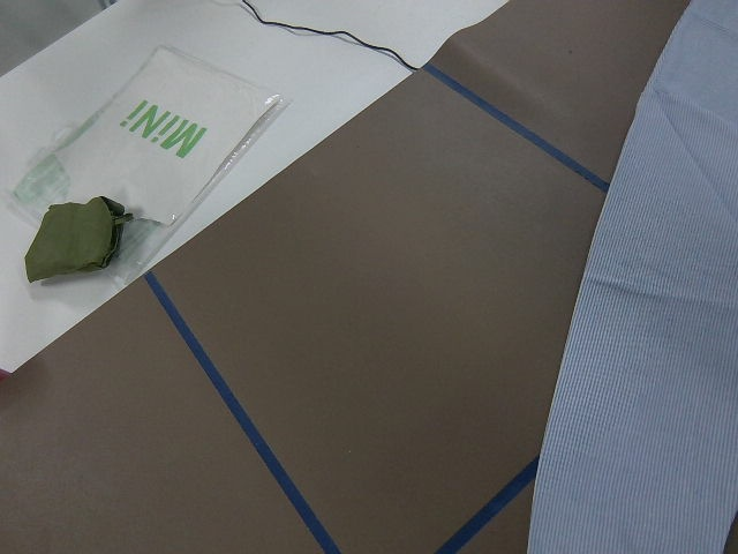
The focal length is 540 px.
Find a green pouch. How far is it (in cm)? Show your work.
Pixel: (77, 237)
Edge pixels: (30, 245), (121, 228)
Span in the image = sqrt((121 - 30)^2 + (245 - 228)^2) = 93 px
True span ≈ 12.6 cm
Depth = focal length * true span / span in the image = 540 * 12.6 / 93 = 73.2 cm
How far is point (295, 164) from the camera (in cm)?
60.9
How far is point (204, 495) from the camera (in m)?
0.456
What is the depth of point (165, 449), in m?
0.482
